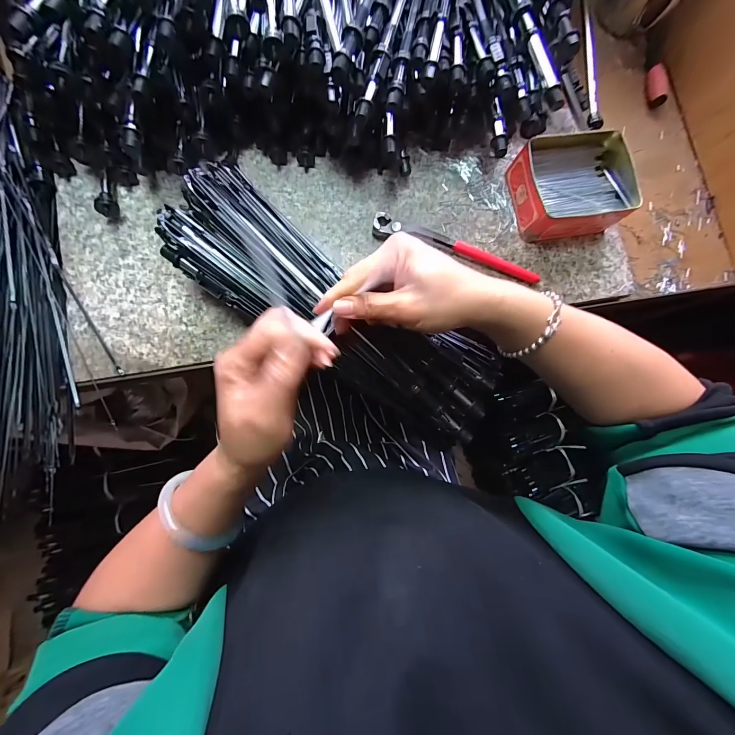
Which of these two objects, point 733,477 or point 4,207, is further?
point 4,207

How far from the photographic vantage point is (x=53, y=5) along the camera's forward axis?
0.764 ft

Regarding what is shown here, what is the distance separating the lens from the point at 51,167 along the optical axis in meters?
0.33

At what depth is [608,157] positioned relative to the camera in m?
0.38

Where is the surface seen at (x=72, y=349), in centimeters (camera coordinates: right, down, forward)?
(-29.0, -1.7, 31.7)

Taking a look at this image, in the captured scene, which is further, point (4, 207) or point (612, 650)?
point (4, 207)

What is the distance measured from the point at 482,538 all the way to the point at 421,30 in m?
0.44

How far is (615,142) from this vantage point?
369mm

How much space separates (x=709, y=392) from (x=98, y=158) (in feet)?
1.84

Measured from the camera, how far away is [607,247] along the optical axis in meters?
0.40

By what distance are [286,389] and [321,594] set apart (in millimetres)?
135

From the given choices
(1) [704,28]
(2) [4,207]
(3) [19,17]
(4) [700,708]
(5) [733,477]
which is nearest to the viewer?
(4) [700,708]

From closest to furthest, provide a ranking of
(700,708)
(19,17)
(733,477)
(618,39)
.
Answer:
1. (700,708)
2. (733,477)
3. (19,17)
4. (618,39)

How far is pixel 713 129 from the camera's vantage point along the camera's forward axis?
17.71 inches

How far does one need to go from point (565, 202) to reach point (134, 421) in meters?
0.87

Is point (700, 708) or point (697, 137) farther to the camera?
point (697, 137)

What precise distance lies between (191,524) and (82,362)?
8.39 inches

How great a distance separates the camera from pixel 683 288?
1.408ft

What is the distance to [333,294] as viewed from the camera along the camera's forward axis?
0.24 m

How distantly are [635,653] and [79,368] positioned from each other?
466 millimetres

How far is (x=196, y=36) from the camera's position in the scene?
26.3cm

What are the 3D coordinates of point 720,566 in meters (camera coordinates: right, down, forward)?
(0.191, 0.108, 0.174)

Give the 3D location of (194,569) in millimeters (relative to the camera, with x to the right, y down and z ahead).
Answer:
(-145, 169, 269)
